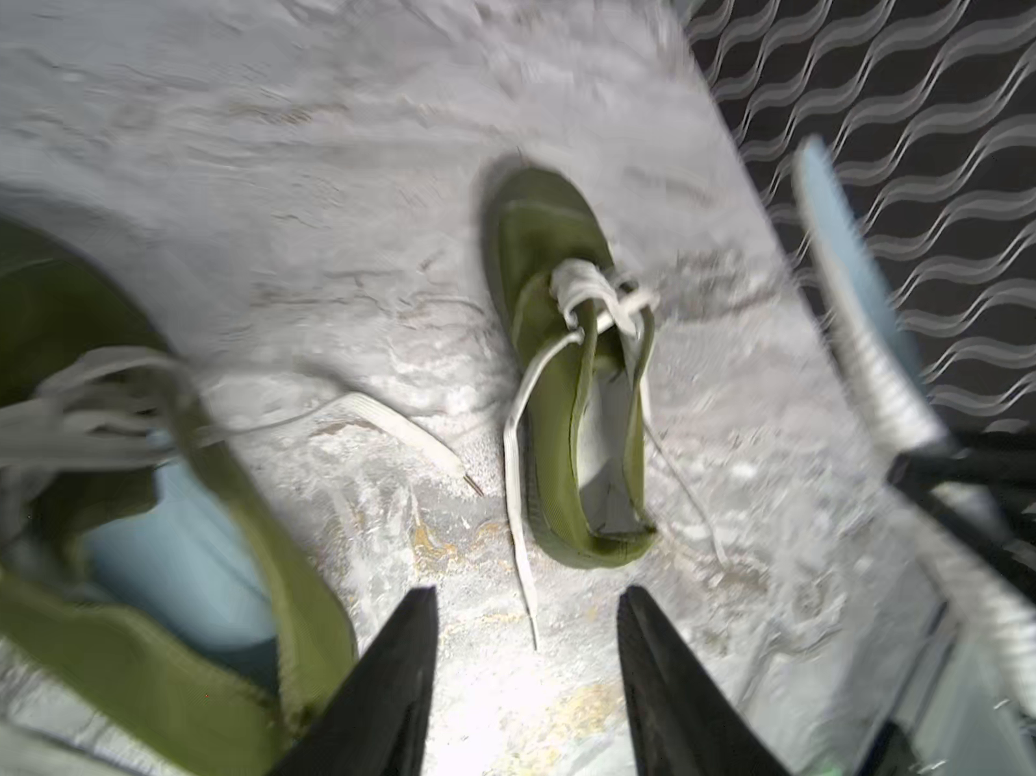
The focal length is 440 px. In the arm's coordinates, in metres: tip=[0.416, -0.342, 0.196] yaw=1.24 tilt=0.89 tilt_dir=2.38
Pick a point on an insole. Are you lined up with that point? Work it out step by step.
Insole: at (171, 560)
Where the gripper would land if it went straight down: (389, 558)
Offset right in the picture ≈ -0.096 m
Offset up in the picture ≈ 0.004 m
Picture right, in the arm's axes = (cos(yaw), sin(yaw)) = (cos(1.24), sin(1.24)) = (0.325, 0.946)
Picture up, in the arm's axes = (-sin(yaw), cos(yaw)) = (-0.946, 0.325)
Move = offset right · picture right + offset up · picture up = -0.096 · (0.325, 0.946) + 0.004 · (-0.946, 0.325) = (-0.035, -0.090) m
New position = tip + move = (0.416, -0.342) + (-0.035, -0.090) = (0.381, -0.432) m
Distance to move = √((-0.035)² + (-0.090)²) = 0.097 m
Lined up (within 0.02 m)? 0.097 ≥ 0.02, so no
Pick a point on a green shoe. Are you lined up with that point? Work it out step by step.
Green shoe: at (582, 339)
Where the gripper would land if it went straight down: (389, 558)
Offset right in the picture ≈ 0.078 m
Offset up in the picture ≈ 0.107 m
Picture right, in the arm's axes = (cos(yaw), sin(yaw)) = (cos(1.24), sin(1.24)) = (0.325, 0.946)
Picture up, in the arm's axes = (-sin(yaw), cos(yaw)) = (-0.946, 0.325)
Move = offset right · picture right + offset up · picture up = 0.078 · (0.325, 0.946) + 0.107 · (-0.946, 0.325) = (-0.076, 0.109) m
New position = tip + move = (0.416, -0.342) + (-0.076, 0.109) = (0.340, -0.233) m
Distance to move = √((-0.076)² + 0.109²) = 0.133 m
Lined up (within 0.02 m)? 0.133 ≥ 0.02, so no
